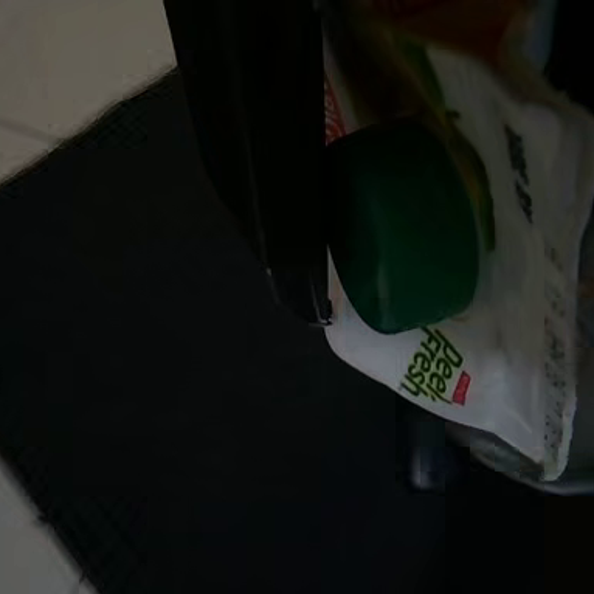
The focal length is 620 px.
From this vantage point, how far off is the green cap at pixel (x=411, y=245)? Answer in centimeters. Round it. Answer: 8cm
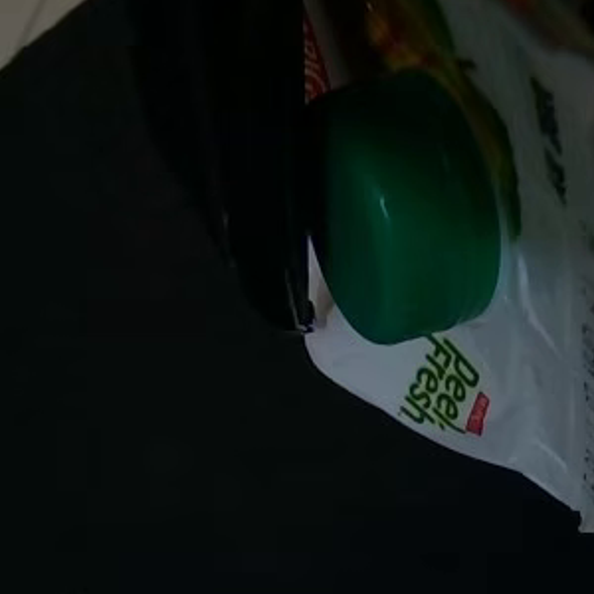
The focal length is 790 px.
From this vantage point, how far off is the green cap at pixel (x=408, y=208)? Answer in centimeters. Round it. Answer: 8cm
